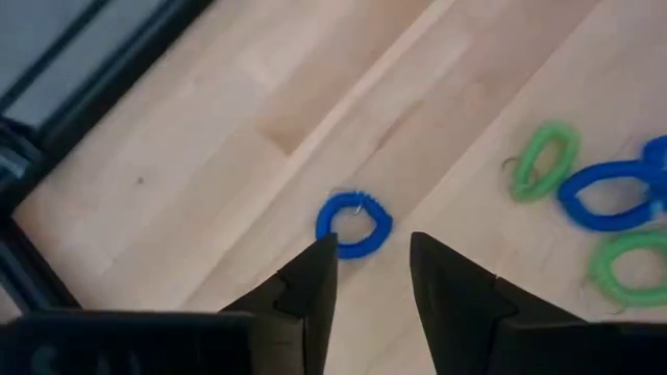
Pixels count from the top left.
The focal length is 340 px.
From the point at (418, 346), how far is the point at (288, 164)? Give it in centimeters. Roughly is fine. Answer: About 15 centimeters apart.
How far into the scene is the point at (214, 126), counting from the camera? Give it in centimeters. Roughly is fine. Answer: It's roughly 27 centimeters from the lens.
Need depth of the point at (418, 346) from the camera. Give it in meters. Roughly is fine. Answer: The depth is 0.22 meters.
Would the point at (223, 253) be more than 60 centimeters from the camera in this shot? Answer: no
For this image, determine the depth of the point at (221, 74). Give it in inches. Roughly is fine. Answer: Looks like 11 inches.
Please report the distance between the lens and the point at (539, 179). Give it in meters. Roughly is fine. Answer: Approximately 0.23 meters.
